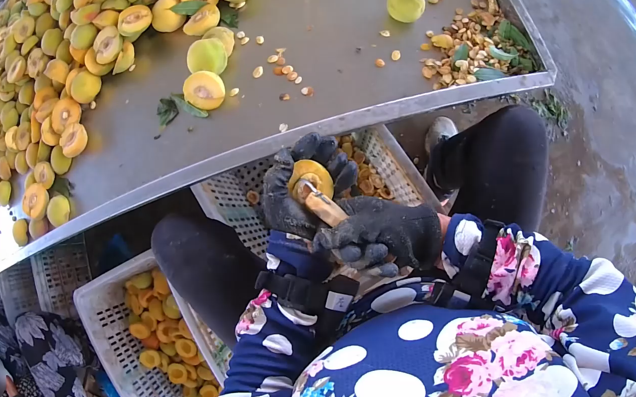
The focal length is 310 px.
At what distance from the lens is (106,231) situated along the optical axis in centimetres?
81.6

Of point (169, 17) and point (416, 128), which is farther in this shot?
point (416, 128)

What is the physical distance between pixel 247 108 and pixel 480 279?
1.239ft

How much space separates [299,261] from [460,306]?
18.2cm

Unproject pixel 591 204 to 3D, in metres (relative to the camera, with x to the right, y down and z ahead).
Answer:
(0.967, 0.014, 0.782)

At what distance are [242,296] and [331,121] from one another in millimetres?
252

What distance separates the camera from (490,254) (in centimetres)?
27.0

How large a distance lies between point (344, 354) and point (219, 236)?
9.55 inches

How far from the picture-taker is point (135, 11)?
1.296 feet

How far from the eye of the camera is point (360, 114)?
36.4cm

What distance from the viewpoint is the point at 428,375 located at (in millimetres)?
201

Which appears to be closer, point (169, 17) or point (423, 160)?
point (169, 17)

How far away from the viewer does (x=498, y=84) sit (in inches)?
13.68

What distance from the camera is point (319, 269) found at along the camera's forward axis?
343 mm

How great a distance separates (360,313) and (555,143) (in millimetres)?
909

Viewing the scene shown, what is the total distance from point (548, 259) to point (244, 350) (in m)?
0.344

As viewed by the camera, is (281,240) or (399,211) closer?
(399,211)

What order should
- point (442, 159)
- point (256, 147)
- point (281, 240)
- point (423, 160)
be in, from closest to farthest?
point (281, 240)
point (256, 147)
point (442, 159)
point (423, 160)

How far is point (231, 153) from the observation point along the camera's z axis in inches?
14.39

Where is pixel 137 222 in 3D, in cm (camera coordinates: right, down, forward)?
(-53.0, 6.6, 79.5)

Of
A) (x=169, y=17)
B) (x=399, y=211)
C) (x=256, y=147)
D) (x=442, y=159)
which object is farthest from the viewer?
(x=442, y=159)

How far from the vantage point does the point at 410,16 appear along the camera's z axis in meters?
0.380

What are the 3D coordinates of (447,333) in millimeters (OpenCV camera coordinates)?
(110, 117, 233)
